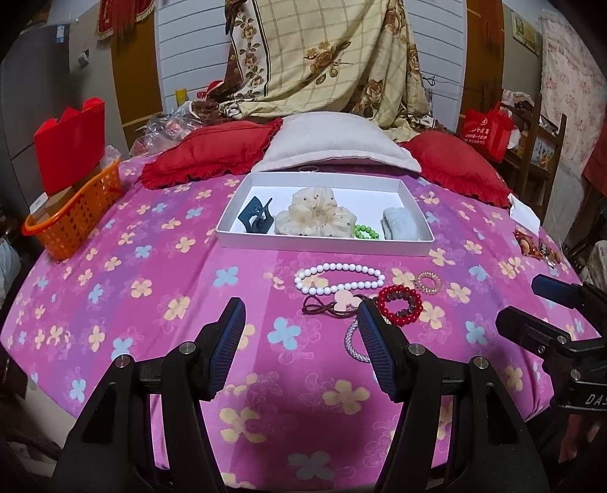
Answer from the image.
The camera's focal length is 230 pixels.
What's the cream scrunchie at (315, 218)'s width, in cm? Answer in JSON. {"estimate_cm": 10.5}
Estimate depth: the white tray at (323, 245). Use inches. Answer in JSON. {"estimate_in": 13.3}
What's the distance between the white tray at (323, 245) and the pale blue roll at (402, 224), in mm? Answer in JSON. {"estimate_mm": 133}
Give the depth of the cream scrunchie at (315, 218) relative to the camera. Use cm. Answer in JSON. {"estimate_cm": 36.5}
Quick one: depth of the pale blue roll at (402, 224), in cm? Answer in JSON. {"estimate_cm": 34.2}
